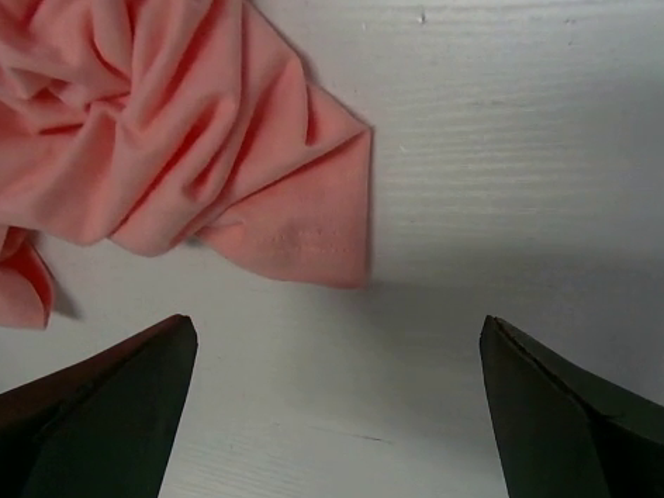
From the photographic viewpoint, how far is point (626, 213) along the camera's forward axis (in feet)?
0.504

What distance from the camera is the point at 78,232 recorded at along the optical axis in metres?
0.206

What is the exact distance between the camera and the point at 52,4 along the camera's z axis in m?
0.174

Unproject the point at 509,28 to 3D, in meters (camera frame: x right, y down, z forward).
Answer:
(0.049, -0.061, 0.151)

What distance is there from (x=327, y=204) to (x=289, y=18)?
0.060 m

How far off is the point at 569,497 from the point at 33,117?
0.203 meters

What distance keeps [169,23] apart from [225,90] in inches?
0.99

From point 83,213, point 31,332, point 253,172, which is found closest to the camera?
point 253,172

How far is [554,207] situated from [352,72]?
0.075 meters

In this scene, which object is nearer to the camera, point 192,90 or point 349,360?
point 192,90

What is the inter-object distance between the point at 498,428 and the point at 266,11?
14.2 cm

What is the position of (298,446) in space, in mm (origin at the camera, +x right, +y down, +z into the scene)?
(-15, 88, 242)

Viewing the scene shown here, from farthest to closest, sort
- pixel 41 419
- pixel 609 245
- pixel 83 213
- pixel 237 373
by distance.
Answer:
pixel 237 373
pixel 83 213
pixel 609 245
pixel 41 419

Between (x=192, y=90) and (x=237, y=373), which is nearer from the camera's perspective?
(x=192, y=90)

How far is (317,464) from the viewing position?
0.242 m

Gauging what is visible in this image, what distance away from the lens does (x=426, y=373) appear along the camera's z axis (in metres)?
0.201

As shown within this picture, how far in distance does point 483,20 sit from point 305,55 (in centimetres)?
5.6

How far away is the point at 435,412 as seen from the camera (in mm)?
206

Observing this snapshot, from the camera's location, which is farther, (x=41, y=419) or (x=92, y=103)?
(x=92, y=103)

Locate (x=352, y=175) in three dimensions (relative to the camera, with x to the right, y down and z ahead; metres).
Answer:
(0.007, -0.024, 0.182)

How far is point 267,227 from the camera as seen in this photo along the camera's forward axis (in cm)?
19.9

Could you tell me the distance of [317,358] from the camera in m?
0.220

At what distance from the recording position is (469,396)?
0.197 metres
